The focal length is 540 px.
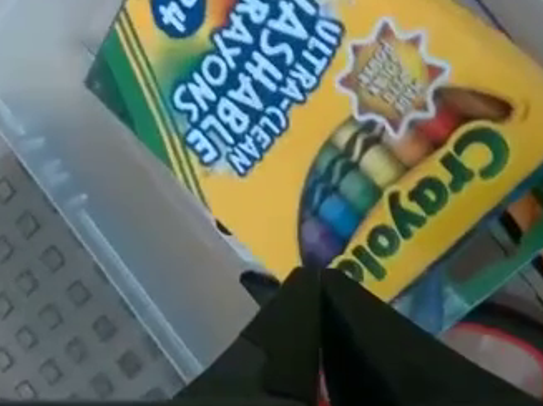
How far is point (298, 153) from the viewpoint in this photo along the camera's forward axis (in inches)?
4.72

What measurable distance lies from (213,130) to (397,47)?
0.047 meters

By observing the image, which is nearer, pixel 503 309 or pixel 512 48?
pixel 512 48

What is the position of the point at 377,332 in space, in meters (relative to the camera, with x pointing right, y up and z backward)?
(0.015, -0.018, -0.076)

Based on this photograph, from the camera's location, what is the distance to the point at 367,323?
0.079 m

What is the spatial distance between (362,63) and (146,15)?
0.055m

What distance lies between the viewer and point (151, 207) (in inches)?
6.95

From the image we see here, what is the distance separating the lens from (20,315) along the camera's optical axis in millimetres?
216

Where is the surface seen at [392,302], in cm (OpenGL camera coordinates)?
(2.7, -2.2, -11.8)

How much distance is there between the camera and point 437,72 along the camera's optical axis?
10.4 centimetres

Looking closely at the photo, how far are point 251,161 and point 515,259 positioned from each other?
0.199ft

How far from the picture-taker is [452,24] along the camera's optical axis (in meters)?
0.102

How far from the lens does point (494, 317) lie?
0.479 ft

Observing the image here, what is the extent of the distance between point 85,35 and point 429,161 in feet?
0.433

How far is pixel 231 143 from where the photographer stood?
0.127m

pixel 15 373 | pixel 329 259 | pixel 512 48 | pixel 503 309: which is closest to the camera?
pixel 512 48

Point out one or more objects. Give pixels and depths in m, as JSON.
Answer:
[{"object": "yellow-green crayon box", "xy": [349, 95], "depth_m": 0.112}, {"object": "red-handled scissors", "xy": [515, 362], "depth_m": 0.151}]

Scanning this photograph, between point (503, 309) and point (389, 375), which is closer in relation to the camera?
point (389, 375)
